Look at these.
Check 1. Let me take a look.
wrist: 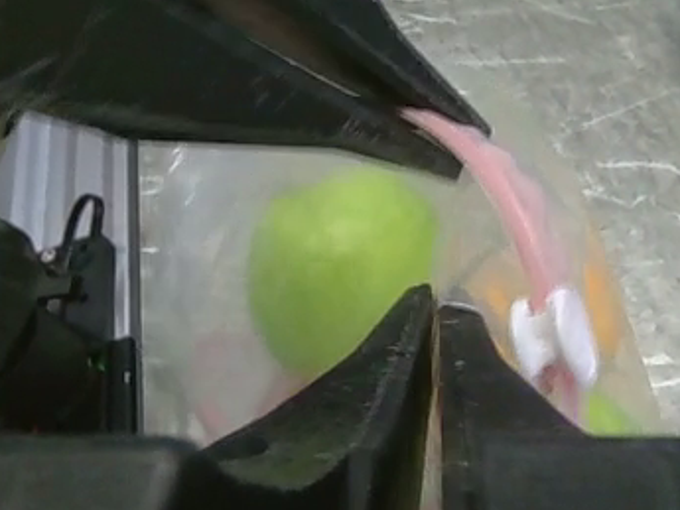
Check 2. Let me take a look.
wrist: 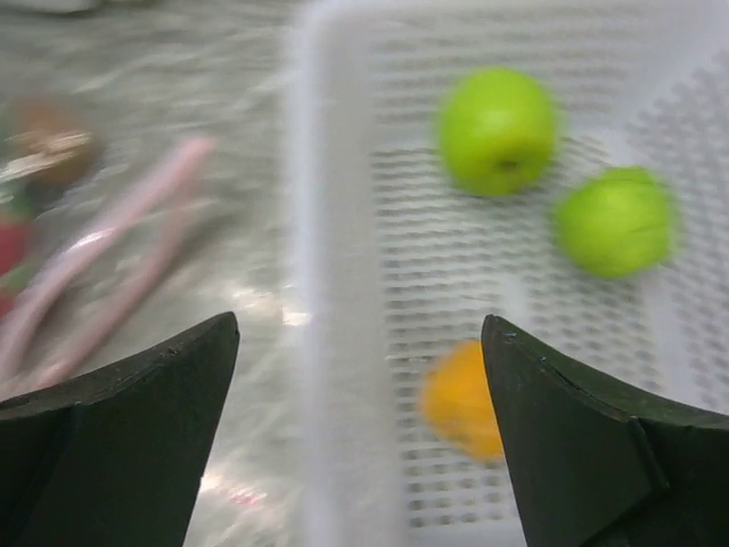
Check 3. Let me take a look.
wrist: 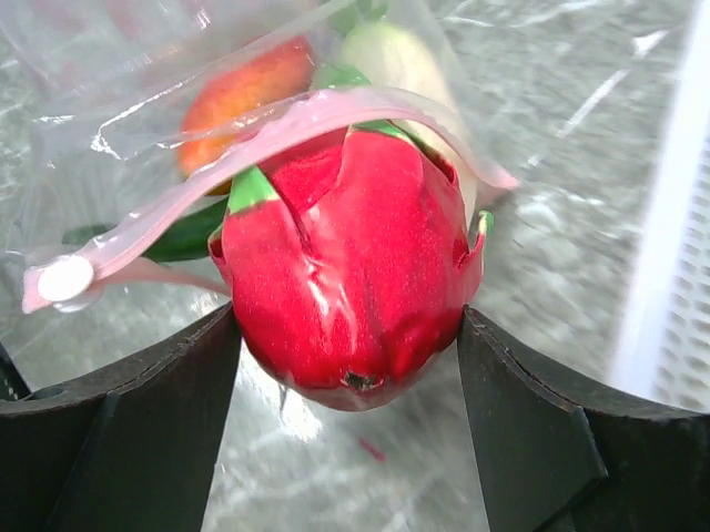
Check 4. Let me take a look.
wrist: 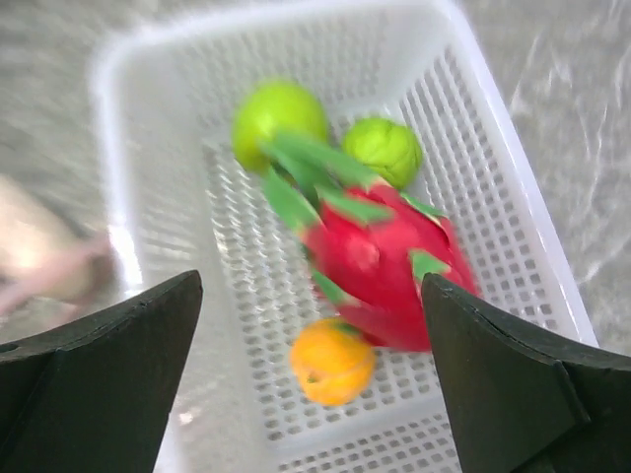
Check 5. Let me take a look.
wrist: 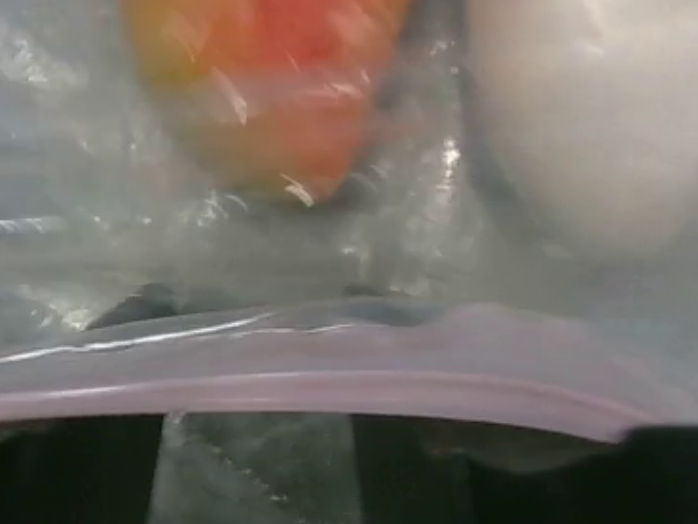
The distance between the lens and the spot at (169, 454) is 15.7 centimetres.
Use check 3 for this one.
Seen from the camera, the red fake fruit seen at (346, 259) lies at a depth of 11.4 centimetres.
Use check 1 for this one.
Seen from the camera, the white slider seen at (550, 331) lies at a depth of 11.6 centimetres.
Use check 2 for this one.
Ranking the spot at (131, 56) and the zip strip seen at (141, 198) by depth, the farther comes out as the spot at (131, 56).
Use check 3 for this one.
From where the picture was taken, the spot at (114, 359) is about 25.8 centimetres away.
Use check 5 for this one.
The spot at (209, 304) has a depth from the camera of 15.8 centimetres.
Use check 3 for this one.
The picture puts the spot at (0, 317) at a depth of 27.7 centimetres.
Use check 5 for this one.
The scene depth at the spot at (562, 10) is 13.7 centimetres.
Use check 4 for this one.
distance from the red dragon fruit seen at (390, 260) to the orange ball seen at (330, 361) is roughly 9.5 centimetres
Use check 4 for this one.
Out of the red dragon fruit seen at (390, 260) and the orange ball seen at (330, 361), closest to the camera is the red dragon fruit.
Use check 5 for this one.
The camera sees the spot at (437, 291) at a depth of 15.5 centimetres.
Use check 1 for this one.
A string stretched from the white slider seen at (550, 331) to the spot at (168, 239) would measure 45.3 centimetres.
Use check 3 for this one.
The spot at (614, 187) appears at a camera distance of 24.3 centimetres.
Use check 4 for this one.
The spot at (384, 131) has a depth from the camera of 30.2 centimetres.
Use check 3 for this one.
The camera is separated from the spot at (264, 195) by 12.3 centimetres.
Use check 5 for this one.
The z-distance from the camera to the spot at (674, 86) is 13.8 centimetres.
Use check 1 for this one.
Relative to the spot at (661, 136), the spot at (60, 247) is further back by 9.9 centimetres.
